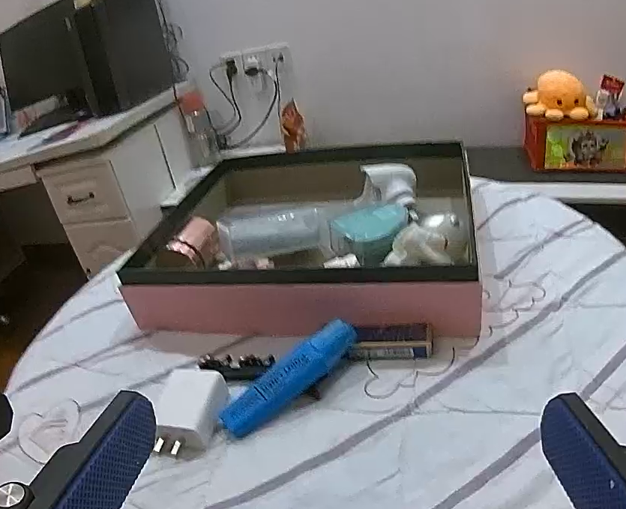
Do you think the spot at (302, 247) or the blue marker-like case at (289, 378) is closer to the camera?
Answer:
blue marker-like case at (289, 378)
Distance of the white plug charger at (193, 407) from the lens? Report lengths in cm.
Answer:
27.0
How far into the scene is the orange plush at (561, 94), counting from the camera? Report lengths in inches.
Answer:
41.9
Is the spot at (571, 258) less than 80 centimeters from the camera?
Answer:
yes
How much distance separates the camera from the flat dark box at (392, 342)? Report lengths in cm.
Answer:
29.9
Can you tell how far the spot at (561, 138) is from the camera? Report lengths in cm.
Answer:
111.7
